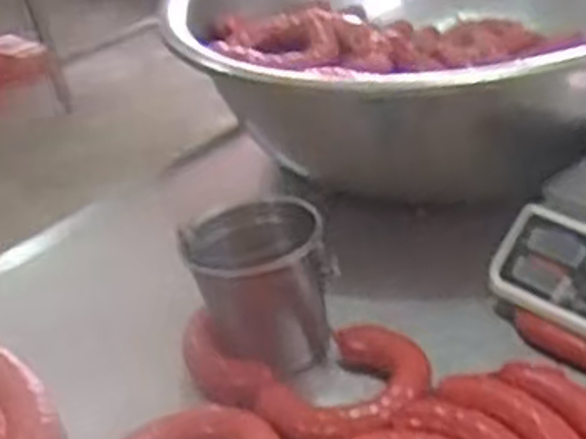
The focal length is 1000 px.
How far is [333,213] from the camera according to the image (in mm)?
1197

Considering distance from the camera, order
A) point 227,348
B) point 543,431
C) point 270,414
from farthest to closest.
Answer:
point 227,348 → point 270,414 → point 543,431

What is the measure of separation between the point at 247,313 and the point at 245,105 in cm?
34.4

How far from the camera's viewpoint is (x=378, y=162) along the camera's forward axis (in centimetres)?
117.0

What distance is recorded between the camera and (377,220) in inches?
46.54

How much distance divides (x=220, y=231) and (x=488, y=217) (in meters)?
0.335

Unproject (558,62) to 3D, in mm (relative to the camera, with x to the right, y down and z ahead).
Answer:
(284, -169, 1060)

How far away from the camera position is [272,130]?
1218mm

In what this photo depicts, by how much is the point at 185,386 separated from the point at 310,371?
120 mm

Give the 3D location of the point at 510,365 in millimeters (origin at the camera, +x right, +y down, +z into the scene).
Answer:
(191, 128, 865)

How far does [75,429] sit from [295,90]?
0.453 metres

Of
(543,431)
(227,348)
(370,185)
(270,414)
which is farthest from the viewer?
(370,185)

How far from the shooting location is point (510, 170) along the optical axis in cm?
109.7

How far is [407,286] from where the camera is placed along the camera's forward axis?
3.783 feet

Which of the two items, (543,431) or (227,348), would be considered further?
(227,348)

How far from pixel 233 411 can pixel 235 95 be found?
46.8 cm

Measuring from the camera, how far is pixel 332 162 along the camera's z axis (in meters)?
1.190

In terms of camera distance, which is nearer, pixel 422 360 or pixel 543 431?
pixel 543 431

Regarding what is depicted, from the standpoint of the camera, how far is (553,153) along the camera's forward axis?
1080mm

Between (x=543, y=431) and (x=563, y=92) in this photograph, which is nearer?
(x=543, y=431)

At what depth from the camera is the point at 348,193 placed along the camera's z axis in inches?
46.96

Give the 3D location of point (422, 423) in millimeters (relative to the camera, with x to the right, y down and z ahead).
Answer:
(108, 172, 829)

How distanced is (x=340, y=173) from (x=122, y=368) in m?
0.337
